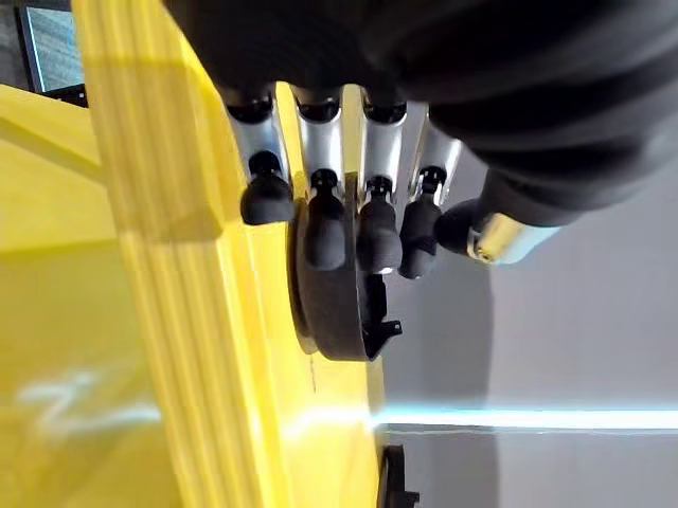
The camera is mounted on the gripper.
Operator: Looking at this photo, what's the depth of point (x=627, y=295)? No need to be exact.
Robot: around 27 inches
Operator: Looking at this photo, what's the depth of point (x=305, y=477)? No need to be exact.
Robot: around 8 inches
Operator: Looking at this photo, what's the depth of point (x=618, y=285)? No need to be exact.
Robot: around 27 inches
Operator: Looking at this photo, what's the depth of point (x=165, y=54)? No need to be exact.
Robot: around 5 inches
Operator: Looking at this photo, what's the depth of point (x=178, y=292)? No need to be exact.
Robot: around 6 inches
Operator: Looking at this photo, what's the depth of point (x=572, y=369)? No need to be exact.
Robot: around 28 inches
